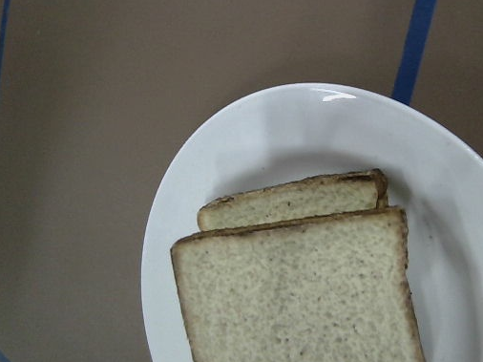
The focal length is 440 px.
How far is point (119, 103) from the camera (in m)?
0.330
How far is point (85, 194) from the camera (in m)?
0.354
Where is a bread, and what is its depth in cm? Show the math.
Pixel: (294, 299)
Edge pixels: (185, 321), (409, 291)
Apparent span = sqrt((409 - 185)**2 + (321 - 291)**2) = 226 px
Actual span ~ 10.6 cm
Distance from the camera = focal length * actual span / apparent span = 440 * 10.6 / 226 = 20.6 cm
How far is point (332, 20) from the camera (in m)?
0.237
